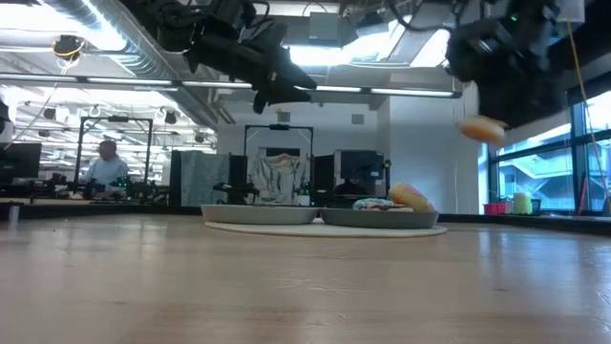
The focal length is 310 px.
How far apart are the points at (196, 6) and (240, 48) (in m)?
0.09
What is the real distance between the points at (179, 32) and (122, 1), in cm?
10.1
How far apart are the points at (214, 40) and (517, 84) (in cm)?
43.2
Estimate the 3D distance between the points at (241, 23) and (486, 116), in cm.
41.4
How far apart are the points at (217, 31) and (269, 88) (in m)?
0.13
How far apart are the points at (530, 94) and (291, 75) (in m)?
0.33
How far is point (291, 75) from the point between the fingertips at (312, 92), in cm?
5.4
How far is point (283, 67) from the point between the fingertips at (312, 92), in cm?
6.9
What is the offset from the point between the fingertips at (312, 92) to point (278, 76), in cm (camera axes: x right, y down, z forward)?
-5.7, -1.1, -5.2
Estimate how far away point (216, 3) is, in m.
0.53
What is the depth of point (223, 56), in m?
0.51
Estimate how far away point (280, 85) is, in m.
0.57
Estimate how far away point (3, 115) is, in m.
0.41
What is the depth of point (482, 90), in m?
0.37
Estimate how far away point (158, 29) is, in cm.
47.7
